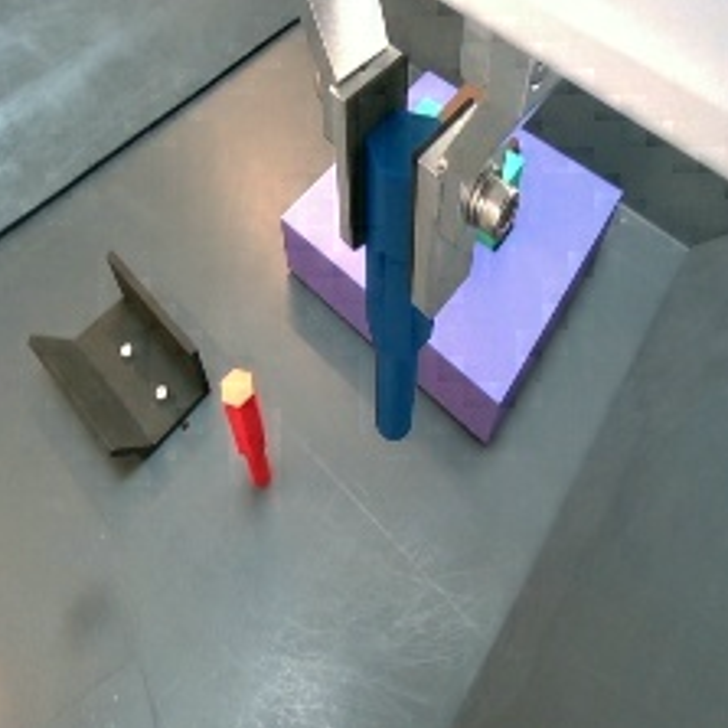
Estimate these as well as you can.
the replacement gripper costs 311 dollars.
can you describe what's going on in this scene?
a metal gripper is holding a blue peg over a scuffed grey surface. there's a purple block behind it, with a small red peg and a dark angled bracket off to the left.
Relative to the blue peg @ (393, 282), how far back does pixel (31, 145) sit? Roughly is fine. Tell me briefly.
It's 15 in deeper.
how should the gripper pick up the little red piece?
grip it gently by its sides
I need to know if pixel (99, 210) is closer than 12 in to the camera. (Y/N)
N
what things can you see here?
a blue peg, a red peg, a purple block, a dark bracket and gripper jaws
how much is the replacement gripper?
311 dollars
